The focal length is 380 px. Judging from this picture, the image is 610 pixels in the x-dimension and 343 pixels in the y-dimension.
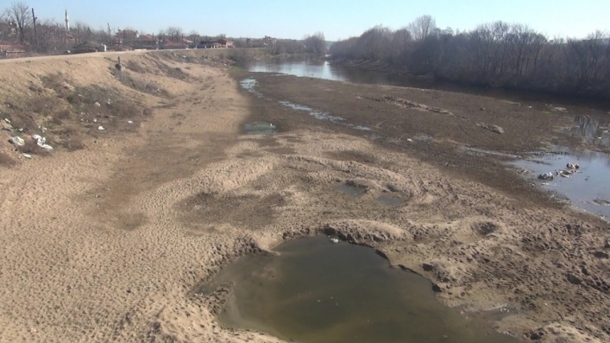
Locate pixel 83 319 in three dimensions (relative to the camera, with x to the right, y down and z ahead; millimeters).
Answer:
(-5059, 3364, 8660)

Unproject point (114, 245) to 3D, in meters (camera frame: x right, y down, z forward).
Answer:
(-5.91, 2.30, 11.78)

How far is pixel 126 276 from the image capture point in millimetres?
10372

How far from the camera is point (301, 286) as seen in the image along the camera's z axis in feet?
35.5

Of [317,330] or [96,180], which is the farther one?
[96,180]

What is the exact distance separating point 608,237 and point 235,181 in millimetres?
14408

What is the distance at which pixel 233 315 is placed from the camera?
954 cm

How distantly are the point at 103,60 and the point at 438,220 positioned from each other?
1494 inches

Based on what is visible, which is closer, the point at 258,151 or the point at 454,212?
the point at 454,212

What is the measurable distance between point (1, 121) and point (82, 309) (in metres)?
13.9

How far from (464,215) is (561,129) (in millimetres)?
22942

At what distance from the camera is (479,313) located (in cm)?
981

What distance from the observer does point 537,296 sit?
1035cm

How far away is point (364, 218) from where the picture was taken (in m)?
14.4

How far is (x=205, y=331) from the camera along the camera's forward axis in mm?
8525

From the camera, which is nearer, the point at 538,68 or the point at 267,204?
the point at 267,204

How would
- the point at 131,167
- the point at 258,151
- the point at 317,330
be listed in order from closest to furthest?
the point at 317,330 < the point at 131,167 < the point at 258,151

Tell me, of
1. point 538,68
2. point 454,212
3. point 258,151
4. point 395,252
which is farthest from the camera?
point 538,68

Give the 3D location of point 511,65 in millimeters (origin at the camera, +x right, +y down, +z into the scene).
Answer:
(35870, -18475, 66826)

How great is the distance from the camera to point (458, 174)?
19.4 m

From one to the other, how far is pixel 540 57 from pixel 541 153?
49.9m

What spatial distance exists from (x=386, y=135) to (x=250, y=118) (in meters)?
11.3

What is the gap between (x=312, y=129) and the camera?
28.2 m
